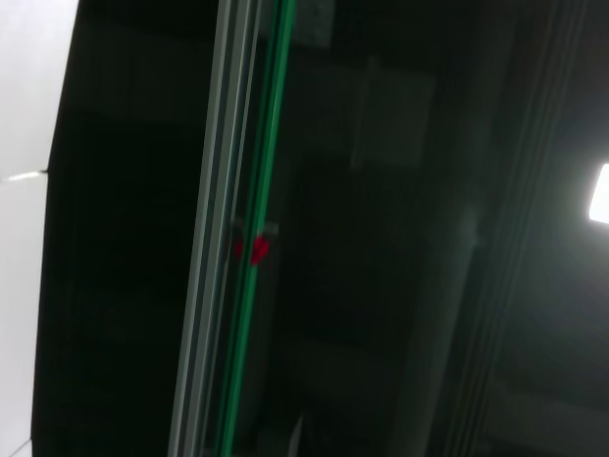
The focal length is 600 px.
1. Work out how far point column 367, row 57 is from the camera's viewpoint. Report lengths in metres. A rough figure will do. Digits only.
1.9
2. Range to point column 331, row 168? Report lengths in metres. A rough figure will do. Digits only.
2.0
3. Report the point-to-point distance between point column 280, row 127 and point column 251, row 283. Report lengths in metres. A rough figure will do. Digits only.
0.6
4. Please verify whether the lens is less than 0.77 meters from point column 550, row 71.
no
5. Between point column 117, row 421 and point column 280, row 127, which is further from where the shot was taken?
point column 117, row 421
6. distance camera point column 370, row 38
Report lengths in metres. A rough figure will do. Digits only.
1.9
7. Estimate how far from the lens point column 251, row 283 is. Report lengths in metres. A rough figure will do. Digits only.
2.1
8. Give me the direct distance from point column 117, row 421 to point column 550, row 71. Report lengths in metres. A rough figure will do. Digits only.
2.0
